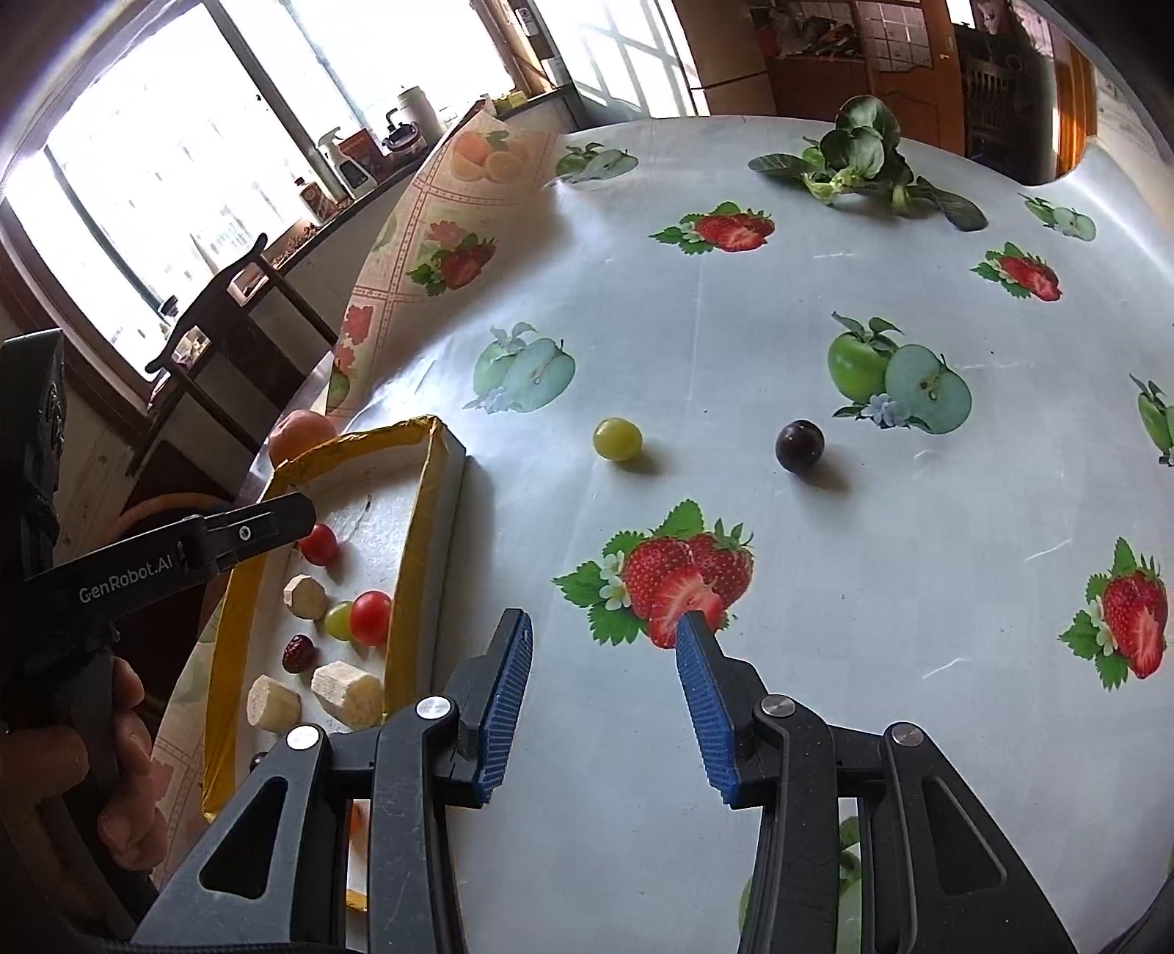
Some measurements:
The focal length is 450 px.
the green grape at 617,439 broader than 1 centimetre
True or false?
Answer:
true
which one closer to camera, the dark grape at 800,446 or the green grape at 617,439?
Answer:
the dark grape
